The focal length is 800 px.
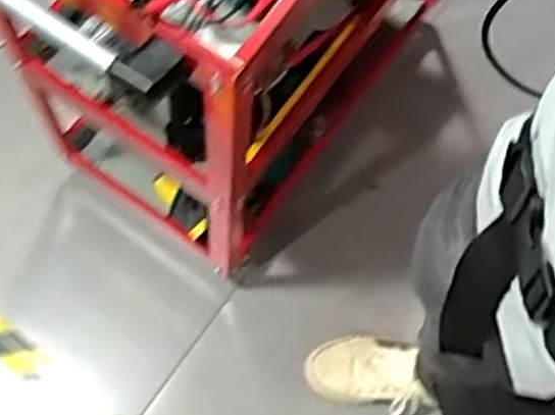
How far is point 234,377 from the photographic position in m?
1.269

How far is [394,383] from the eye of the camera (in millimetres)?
1187

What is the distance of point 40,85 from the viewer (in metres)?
1.042

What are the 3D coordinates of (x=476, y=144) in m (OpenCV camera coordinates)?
(0.345, -0.111, 1.403)

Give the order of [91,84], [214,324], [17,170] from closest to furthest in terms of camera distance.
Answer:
1. [91,84]
2. [214,324]
3. [17,170]

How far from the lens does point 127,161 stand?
1328mm

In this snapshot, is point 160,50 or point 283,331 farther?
point 283,331

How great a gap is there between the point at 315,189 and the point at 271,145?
16.34 inches

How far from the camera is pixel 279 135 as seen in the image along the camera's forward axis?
0.968 metres

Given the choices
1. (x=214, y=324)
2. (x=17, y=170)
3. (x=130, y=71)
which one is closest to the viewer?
(x=130, y=71)

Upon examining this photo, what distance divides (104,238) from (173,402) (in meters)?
0.307

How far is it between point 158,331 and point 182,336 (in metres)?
0.045

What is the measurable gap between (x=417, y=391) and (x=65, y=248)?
2.019ft

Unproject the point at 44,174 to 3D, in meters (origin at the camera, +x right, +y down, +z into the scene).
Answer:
(-0.423, -0.059, 1.419)

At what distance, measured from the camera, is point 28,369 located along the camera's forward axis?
133.0 cm

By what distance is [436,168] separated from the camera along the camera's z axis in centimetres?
138.4

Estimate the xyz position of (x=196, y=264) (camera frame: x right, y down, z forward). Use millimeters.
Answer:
(-144, 100, 1407)

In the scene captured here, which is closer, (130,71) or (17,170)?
(130,71)

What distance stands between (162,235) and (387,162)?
408 mm

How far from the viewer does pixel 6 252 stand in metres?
1.363

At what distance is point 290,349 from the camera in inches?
51.01

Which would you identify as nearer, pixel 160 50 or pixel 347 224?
pixel 160 50

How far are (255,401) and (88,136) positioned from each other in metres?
0.502
